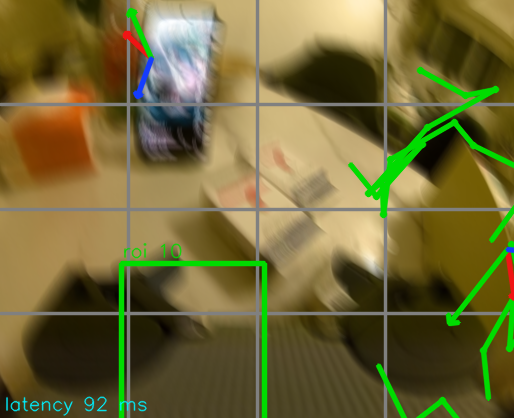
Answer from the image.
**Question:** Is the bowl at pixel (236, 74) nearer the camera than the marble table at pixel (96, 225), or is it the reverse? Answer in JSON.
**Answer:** {"value": "marble table"}

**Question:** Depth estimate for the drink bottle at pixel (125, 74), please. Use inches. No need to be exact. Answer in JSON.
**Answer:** {"value_in": 9}

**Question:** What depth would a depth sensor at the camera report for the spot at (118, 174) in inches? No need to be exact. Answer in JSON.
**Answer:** {"value_in": 8}

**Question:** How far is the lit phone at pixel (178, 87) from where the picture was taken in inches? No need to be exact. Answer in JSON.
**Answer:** {"value_in": 8}

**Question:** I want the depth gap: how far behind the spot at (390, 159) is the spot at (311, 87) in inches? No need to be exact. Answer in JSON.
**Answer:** {"value_in": 25}

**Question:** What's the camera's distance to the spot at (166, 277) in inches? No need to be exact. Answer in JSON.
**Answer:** {"value_in": 4}

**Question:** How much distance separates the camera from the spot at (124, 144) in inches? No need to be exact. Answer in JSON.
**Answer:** {"value_in": 10}

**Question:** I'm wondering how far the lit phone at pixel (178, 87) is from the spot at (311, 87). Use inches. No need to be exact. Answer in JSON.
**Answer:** {"value_in": 38}

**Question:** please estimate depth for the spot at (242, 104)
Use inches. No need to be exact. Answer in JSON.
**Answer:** {"value_in": 15}

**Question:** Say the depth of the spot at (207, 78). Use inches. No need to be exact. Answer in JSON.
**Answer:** {"value_in": 8}

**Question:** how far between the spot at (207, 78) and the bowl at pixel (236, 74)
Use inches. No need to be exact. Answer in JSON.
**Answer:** {"value_in": 6}

